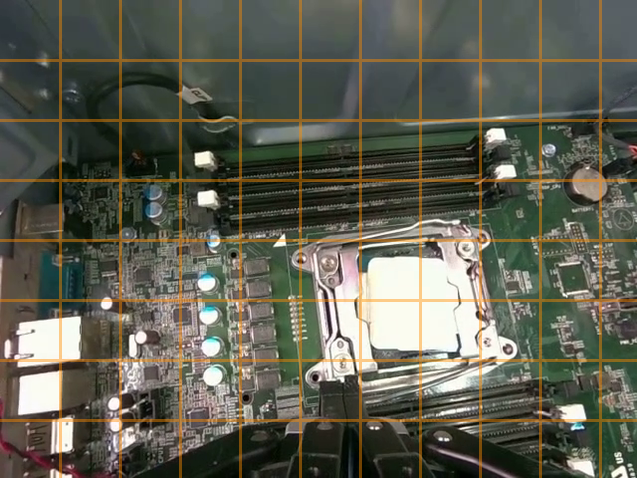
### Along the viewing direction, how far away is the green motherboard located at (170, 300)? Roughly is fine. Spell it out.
Eighteen centimetres.

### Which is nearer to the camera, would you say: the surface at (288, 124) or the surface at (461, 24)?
The surface at (461, 24).

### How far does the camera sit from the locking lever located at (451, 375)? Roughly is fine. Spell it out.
Eighteen centimetres.

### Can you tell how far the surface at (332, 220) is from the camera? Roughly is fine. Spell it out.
Twenty centimetres.

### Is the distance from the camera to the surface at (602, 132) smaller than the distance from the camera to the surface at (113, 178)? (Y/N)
N.

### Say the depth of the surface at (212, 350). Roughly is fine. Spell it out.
Seventeen centimetres.

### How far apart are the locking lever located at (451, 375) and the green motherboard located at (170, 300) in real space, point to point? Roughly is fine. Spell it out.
Fourteen centimetres.

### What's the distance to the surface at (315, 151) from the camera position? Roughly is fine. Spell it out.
Twenty-one centimetres.

